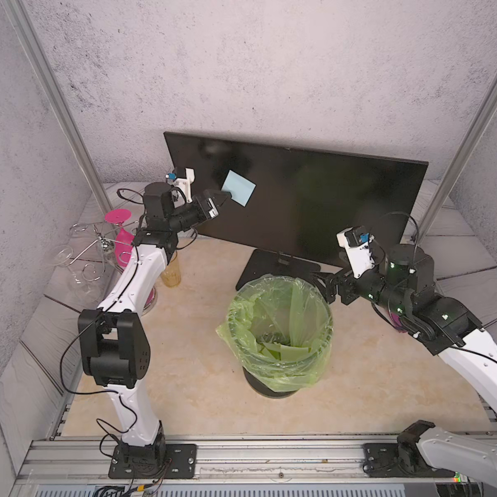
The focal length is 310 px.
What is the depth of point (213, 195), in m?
0.752
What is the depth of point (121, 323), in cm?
49.0
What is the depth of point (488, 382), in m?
0.428
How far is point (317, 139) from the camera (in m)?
0.964
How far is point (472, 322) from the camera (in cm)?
47.1
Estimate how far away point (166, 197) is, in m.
0.662
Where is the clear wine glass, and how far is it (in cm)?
(60, 256), 80.8 cm
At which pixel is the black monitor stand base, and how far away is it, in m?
(261, 262), 1.140 m
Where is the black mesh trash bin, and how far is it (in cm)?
(252, 386), 85.8 cm
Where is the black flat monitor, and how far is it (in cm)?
(290, 205), 108.5 cm
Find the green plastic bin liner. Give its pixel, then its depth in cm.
(278, 329), 87.6 cm
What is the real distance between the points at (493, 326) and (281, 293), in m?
0.627
